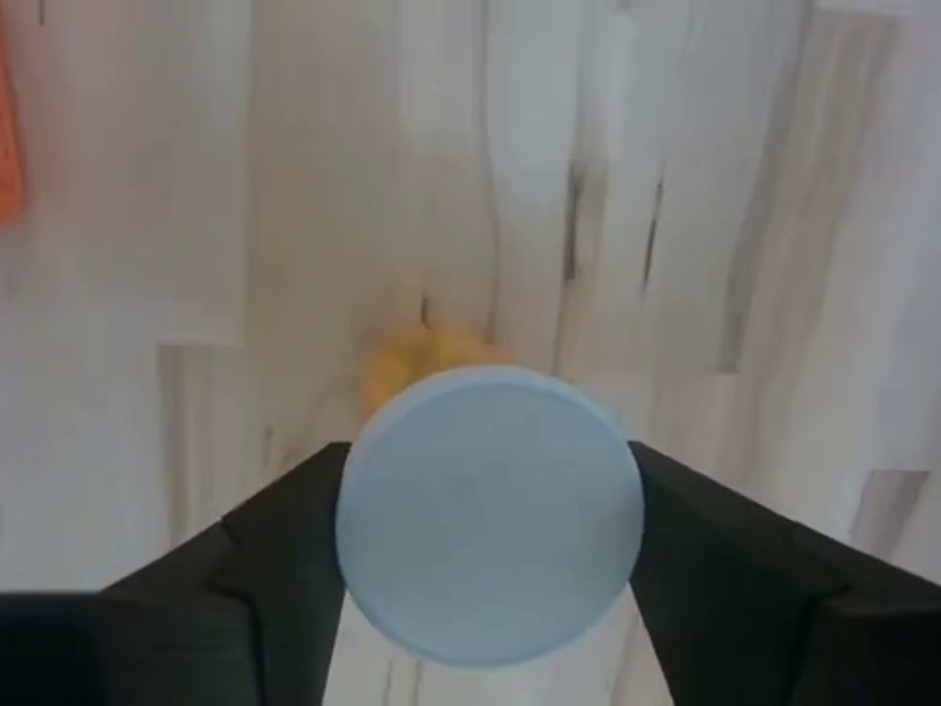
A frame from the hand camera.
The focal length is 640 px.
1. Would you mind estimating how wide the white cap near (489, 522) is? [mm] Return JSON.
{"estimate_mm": 43}
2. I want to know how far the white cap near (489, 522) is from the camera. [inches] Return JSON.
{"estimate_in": 3.5}
